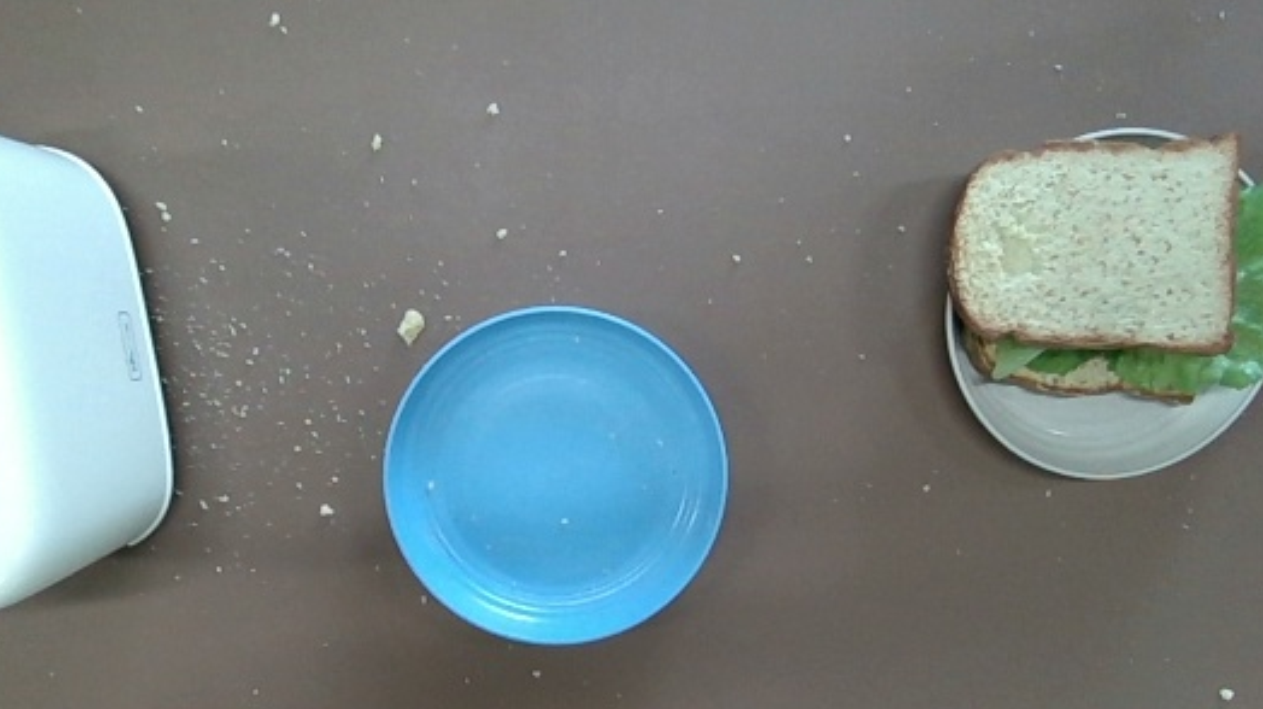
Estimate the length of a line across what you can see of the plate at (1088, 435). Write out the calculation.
Actual size ~ 15.9 cm
Edges: (954, 372), (1209, 443)
Apparent size = sqrt((1209 - 954)**2 + (443 - 372)**2) = 265 px
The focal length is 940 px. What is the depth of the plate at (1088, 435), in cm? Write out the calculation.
Distance from the camera = focal length * actual size / apparent size = 940 * 15.9 / 265 = 56.4 cm
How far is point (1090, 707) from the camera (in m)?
0.592
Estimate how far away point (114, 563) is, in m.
0.567
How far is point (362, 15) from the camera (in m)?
0.521
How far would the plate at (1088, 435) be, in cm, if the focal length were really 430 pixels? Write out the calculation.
Distance from the camera = focal length * actual size / apparent size = 430 * 15.9 / 265 = 25.8 cm
